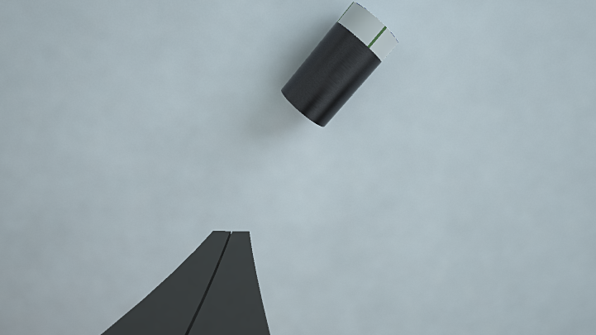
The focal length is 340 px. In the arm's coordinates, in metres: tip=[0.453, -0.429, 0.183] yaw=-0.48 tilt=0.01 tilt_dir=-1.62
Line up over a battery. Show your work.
Battery: at (339, 64)
Where the gripper would land: (260, 157)
Error right in the image ≈ 0.045 m
Error up in the image ≈ 0.064 m
Image right, in the arm's axes = (cos(yaw), sin(yaw)) = (cos(-0.48), sin(-0.48)) = (0.887, -0.462)
Image up, in the arm's axes = (-sin(yaw), cos(yaw)) = (0.462, 0.887)
Move = error right · image right + error up · image up = 0.045 · (0.887, -0.462) + 0.064 · (0.462, 0.887) = (0.069, 0.036) m
New position = tip + move = (0.453, -0.429) + (0.069, 0.036) = (0.522, -0.393) m
Distance to move = √(0.069² + 0.036²) = 0.078 m
Lined up before moving (within 0.02 m)? 0.078 ≥ 0.02, so no
